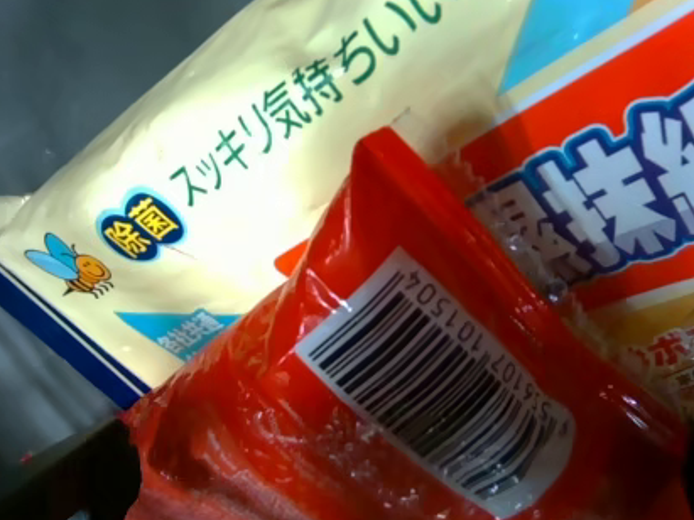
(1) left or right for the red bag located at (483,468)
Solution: right
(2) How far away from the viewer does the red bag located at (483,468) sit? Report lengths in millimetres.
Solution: 85 mm
